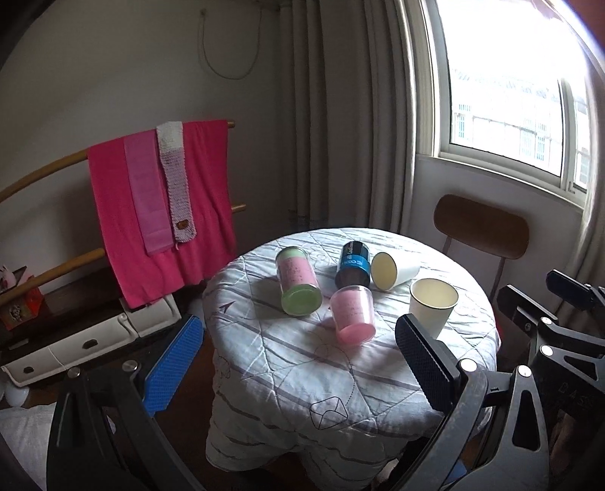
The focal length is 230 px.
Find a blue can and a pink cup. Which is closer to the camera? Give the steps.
Blue can: pixel (354, 264), depth ≈ 39.8 cm
Pink cup: pixel (351, 304), depth ≈ 31.0 cm
Depths: 31.0 < 39.8
Closer to the camera: pink cup
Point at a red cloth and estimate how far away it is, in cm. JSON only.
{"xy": [146, 278], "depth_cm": 94.9}
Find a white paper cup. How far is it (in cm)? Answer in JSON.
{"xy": [433, 299], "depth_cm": 29.5}
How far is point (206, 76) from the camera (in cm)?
105.2
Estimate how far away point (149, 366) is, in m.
0.065
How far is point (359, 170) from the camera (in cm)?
108.2
